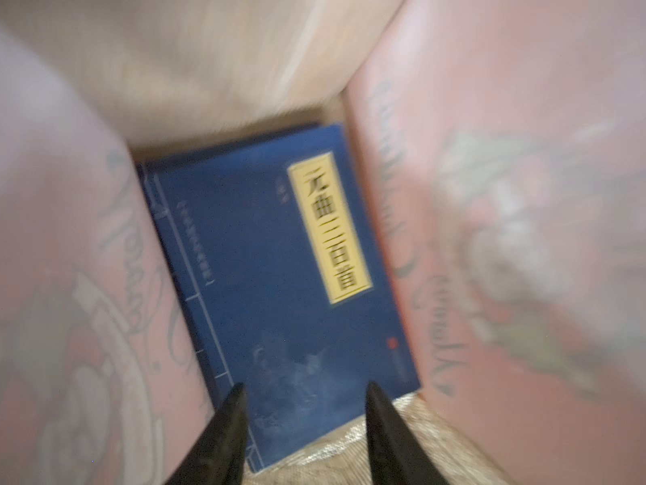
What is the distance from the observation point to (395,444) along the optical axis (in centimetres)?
6.8

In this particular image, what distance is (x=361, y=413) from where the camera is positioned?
205 mm

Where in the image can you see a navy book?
(273, 251)

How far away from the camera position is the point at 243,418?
89 mm

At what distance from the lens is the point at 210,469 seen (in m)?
0.061

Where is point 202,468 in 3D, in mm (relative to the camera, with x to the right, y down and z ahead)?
(-28, 48, 60)

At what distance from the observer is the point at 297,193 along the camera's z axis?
0.163 metres

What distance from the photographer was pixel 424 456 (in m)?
0.066

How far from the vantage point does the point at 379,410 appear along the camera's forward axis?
80mm

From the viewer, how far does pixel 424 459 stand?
6.5 cm
